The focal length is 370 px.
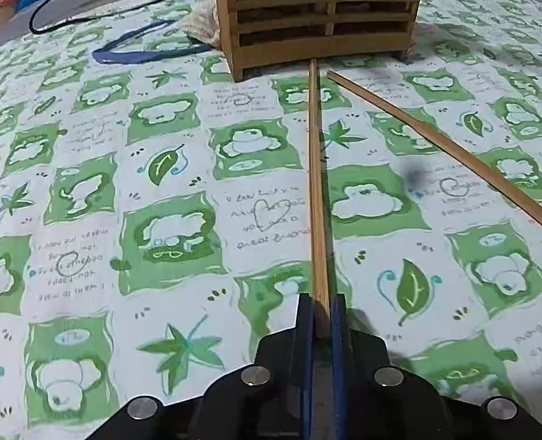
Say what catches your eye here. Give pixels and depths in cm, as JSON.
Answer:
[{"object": "worktop", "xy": [25, 165], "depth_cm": 19.0}]

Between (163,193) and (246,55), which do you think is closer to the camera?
(163,193)

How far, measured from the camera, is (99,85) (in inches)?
9.40

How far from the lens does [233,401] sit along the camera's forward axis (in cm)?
7.1

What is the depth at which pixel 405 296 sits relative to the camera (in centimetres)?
13.3

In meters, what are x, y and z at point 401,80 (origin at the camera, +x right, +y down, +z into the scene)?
(0.090, -0.100, 0.233)

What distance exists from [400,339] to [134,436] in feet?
0.318

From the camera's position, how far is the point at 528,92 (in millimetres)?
226

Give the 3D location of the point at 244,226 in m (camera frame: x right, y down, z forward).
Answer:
(-0.012, 0.003, 0.158)

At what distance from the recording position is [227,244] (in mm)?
152

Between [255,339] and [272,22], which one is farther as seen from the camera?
[272,22]

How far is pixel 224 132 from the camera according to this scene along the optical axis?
0.198m

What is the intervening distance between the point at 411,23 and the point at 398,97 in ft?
0.251

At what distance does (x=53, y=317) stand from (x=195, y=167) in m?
0.100

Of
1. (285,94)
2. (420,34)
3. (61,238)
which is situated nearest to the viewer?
(61,238)

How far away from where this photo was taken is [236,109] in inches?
8.36

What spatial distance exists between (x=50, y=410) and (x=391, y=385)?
121 millimetres

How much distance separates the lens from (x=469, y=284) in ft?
0.440
